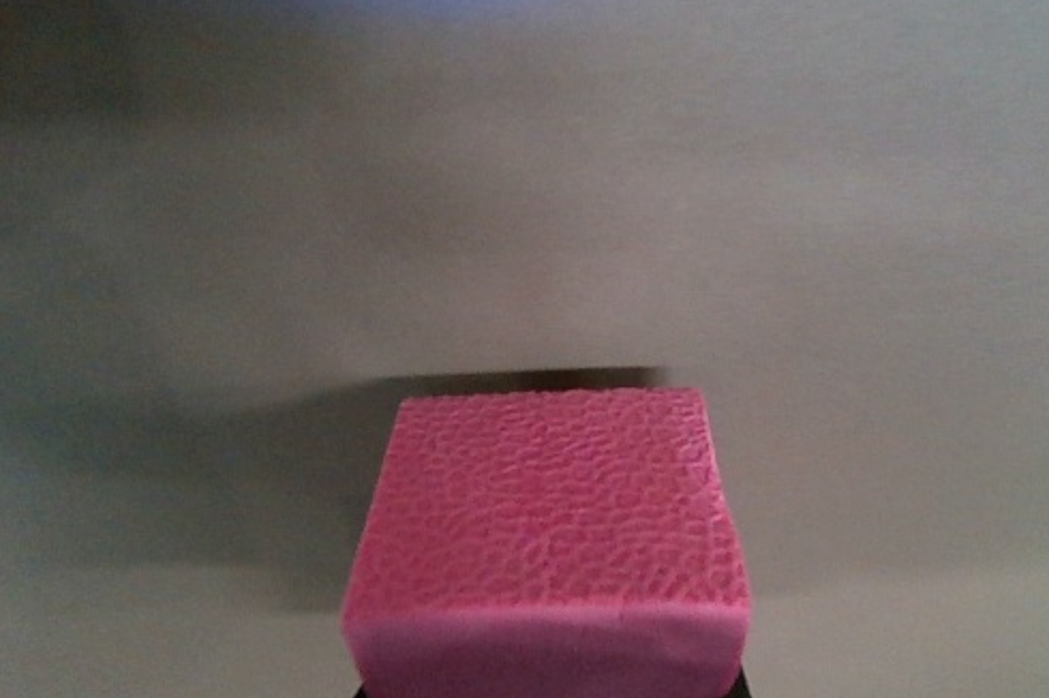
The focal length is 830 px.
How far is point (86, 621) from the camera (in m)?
0.21
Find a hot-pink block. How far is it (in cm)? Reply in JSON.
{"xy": [549, 611], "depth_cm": 11.0}
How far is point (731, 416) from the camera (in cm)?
18.9
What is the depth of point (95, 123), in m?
0.14
